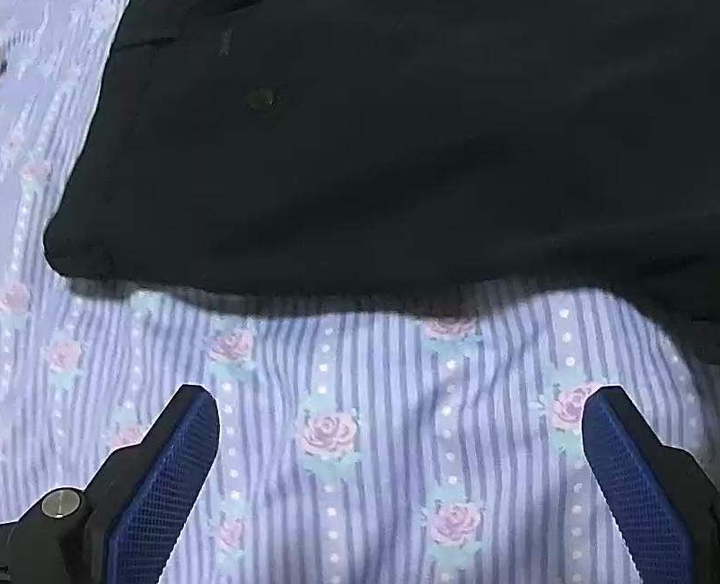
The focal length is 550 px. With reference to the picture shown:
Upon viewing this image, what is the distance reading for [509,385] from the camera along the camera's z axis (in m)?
0.21

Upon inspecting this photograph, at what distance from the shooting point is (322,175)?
0.807 ft

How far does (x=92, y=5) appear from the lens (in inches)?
15.90

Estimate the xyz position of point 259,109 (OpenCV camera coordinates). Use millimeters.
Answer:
(-55, -97, 282)

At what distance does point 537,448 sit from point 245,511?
122mm

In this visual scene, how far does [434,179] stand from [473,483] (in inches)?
4.90

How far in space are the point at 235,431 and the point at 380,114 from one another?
0.16 meters

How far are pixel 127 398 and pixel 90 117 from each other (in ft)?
0.67

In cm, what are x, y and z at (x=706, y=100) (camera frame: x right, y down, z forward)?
(17.8, -9.6, 22.9)

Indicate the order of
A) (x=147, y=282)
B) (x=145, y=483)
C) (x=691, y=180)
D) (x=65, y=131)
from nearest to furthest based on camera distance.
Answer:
1. (x=145, y=483)
2. (x=691, y=180)
3. (x=147, y=282)
4. (x=65, y=131)

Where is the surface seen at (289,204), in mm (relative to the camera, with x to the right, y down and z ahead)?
(-32, -39, 244)

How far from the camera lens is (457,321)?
0.745 feet

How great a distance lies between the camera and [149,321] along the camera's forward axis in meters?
0.26

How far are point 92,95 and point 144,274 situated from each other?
7.11 inches

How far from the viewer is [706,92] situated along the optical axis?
0.761ft

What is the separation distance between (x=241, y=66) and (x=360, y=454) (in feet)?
0.75

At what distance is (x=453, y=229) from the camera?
8.42 inches

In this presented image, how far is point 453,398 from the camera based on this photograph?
0.706 ft

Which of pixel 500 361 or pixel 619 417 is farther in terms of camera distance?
pixel 500 361

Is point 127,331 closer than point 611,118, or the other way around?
point 611,118

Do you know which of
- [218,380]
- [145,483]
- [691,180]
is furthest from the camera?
[218,380]

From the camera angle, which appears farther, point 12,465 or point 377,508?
point 12,465

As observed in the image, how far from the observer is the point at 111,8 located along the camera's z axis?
39.0 centimetres
